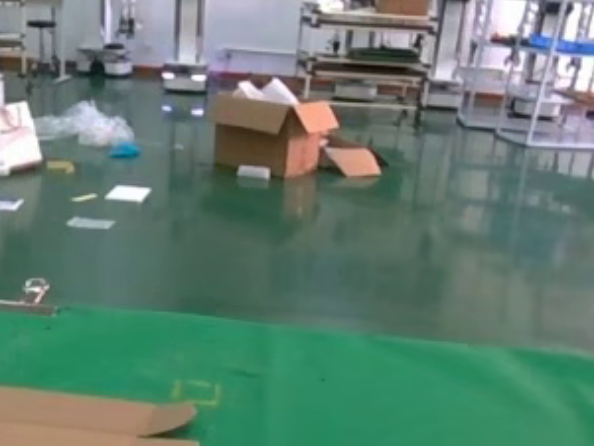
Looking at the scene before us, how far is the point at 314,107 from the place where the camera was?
4.254 meters

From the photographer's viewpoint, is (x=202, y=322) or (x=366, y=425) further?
(x=202, y=322)

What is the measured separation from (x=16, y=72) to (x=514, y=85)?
11.676 ft

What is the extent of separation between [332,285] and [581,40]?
3.201 meters

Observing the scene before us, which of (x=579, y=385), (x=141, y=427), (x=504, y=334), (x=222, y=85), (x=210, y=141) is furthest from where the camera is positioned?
(x=222, y=85)

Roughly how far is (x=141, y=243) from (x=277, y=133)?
128.5 cm

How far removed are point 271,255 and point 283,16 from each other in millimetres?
3178

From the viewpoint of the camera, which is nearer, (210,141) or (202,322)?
(202,322)

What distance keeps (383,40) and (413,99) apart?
1.530ft

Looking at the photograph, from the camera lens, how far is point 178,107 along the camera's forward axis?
538.2cm

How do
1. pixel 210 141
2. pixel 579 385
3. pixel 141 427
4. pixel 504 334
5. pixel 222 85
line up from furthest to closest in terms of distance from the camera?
pixel 222 85
pixel 210 141
pixel 504 334
pixel 579 385
pixel 141 427

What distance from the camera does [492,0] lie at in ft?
17.922

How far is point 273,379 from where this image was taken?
0.646 meters

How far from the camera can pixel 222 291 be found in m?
2.740

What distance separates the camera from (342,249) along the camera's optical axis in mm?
3254

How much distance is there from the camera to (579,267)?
328.9 cm

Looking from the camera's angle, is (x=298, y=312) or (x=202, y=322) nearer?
(x=202, y=322)

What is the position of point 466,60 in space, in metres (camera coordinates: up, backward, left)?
(1.102, -5.643, -1.151)

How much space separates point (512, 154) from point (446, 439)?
178.40 inches

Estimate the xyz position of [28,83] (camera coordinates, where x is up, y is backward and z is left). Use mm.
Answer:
(999, -5559, 1936)

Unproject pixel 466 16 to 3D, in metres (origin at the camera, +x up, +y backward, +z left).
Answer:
(1.348, -5.466, -1.108)

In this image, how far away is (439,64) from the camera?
5.596 m

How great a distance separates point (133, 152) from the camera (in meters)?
4.328
